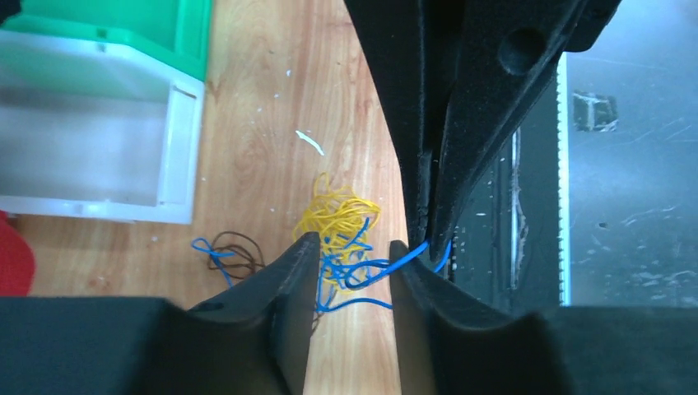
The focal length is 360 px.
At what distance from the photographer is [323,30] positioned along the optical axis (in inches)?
13.97

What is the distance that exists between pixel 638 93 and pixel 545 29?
1.529 feet

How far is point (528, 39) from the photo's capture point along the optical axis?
0.069 meters

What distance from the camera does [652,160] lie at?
40.3 centimetres

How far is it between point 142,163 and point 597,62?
1.616ft

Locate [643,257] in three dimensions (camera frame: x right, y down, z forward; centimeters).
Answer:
(31.5, 6.2, 38.4)

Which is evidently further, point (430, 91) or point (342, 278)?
point (342, 278)

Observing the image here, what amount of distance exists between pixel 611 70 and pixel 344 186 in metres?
0.345

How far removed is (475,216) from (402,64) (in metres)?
0.303

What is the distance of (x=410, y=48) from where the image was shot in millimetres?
78

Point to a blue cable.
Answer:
(383, 267)

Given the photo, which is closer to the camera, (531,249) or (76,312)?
(76,312)

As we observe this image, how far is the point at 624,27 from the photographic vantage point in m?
0.421

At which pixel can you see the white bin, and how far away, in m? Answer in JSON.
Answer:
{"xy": [181, 148], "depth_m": 0.280}

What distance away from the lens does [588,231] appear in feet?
1.234

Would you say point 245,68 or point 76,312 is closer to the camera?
point 76,312

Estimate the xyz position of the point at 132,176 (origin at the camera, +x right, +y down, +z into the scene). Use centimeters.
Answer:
(-19.2, -2.1, 30.4)

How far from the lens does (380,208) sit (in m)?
0.343

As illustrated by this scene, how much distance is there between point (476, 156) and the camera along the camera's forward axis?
0.091 metres
